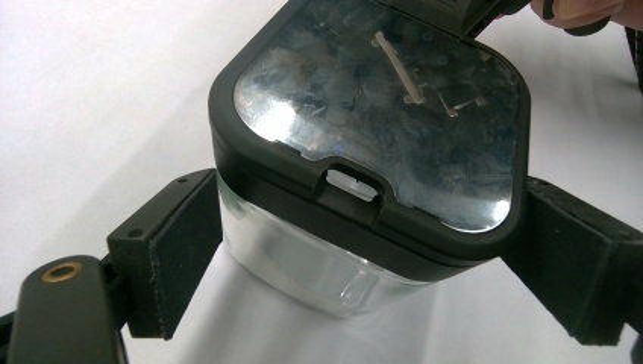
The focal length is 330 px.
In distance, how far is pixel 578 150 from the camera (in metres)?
0.223

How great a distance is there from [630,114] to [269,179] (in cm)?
32.8

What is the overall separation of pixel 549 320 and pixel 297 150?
0.155 m

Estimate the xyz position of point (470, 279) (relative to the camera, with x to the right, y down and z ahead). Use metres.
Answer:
(0.071, 0.046, 0.153)

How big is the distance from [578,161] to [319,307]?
20.4cm

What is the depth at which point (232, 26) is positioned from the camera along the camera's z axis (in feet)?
0.699

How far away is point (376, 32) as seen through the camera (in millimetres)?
96

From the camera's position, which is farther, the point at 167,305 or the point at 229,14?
the point at 229,14

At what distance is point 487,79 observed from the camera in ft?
0.311

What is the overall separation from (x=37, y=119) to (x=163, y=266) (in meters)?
0.137

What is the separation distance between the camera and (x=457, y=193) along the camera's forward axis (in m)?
0.071

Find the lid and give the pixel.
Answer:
(379, 114)

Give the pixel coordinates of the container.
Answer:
(319, 266)

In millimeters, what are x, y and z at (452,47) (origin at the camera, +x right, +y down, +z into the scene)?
(40, -41, 100)

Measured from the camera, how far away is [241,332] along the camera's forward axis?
122 mm

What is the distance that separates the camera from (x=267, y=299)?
0.130 meters

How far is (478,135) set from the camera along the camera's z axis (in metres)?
0.082

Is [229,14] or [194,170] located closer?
[194,170]

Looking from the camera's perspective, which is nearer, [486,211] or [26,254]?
[486,211]
